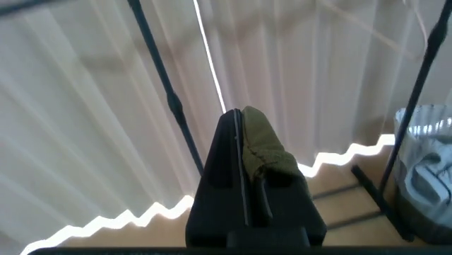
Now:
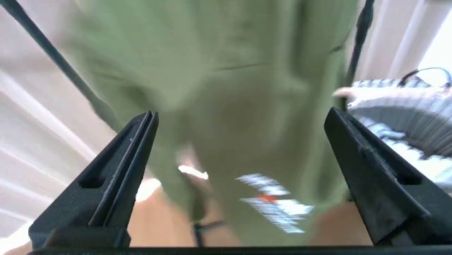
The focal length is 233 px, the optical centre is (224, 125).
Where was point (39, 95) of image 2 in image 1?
[108, 94]
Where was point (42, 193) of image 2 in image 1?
[83, 195]
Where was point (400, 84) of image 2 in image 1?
out of view
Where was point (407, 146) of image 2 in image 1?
out of view
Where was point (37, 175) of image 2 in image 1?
[83, 174]
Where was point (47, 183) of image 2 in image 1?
[90, 185]
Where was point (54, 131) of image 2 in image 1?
[110, 131]
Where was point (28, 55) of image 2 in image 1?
[108, 56]
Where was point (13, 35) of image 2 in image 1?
[102, 37]
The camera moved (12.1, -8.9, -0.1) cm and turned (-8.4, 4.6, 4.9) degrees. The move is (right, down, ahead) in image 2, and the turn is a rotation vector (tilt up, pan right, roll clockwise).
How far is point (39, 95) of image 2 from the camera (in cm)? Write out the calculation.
Match in image 1: (108, 94)
Lens distortion: small
Without the rotation = (108, 94) rotated by (8.4, -4.6, -4.9) degrees = (76, 68)
Parallax in x = 76 - 39 = 37 px
Pixels from centre = 76 - 224 = -148 px
Depth = (focal length × move right - pixels from centre × move ahead) / parallax = (233 × 12.1 - (-148) × (-0.1)) / 37 = (2819.3 - 14.8) / 37 = 2804.5 / 37 = 75.8 cm
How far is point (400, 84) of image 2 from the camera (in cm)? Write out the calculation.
Match in image 1: out of view, so can't triangulate
Depth ≈ 88.7 cm
